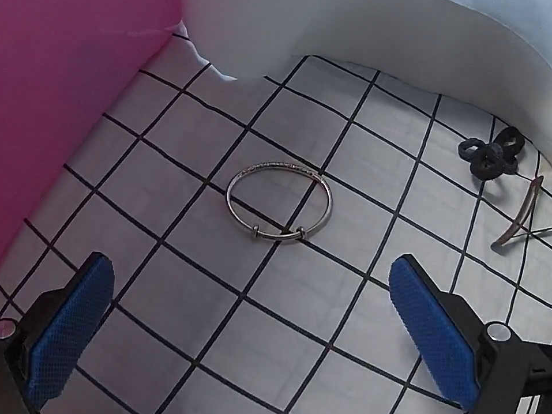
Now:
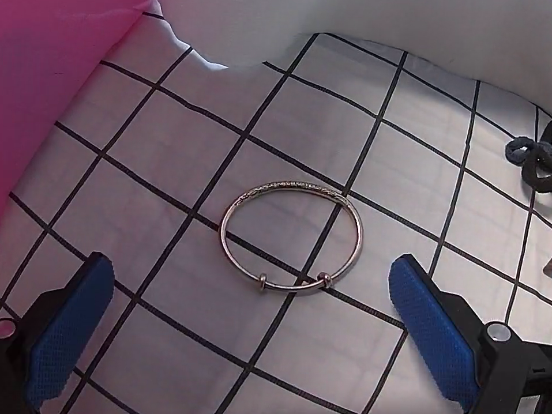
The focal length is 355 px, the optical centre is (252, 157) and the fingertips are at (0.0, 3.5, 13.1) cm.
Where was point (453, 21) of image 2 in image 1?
[416, 46]
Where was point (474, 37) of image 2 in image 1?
[435, 59]
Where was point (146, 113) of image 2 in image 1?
[174, 109]
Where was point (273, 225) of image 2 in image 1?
[265, 192]
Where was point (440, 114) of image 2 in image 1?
[403, 119]
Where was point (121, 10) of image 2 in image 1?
[156, 30]
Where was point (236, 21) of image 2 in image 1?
[244, 44]
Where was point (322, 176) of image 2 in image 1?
[303, 160]
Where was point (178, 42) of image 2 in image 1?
[199, 58]
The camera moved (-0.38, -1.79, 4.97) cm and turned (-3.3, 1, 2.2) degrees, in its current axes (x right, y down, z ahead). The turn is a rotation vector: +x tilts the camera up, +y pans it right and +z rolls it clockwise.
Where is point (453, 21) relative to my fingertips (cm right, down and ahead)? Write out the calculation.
In image 1: (416, 46)
Lens distortion: too large to triangulate
Depth ≈ 15.1 cm
Right of the camera ≈ 10.3 cm
Down from the camera ≈ -6.9 cm
From the fingertips = (right, down, depth) - fingertips = (10.3, -6.9, 15.1) - (0.0, 3.5, 13.1) = (10.3, -10.4, 2.0) cm
If I closed now, would that point be between the fingertips? no
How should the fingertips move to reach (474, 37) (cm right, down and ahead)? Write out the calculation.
In image 1: (435, 59)
Lens distortion: too large to triangulate
Depth ≈ 15.3 cm
Right of the camera ≈ 11.8 cm
Down from the camera ≈ -6.3 cm
From the fingertips = (right, down, depth) - fingertips = (11.8, -6.3, 15.3) - (0.0, 3.5, 13.1) = (11.8, -9.8, 2.2) cm
If I closed now, would that point be between the fingertips? no
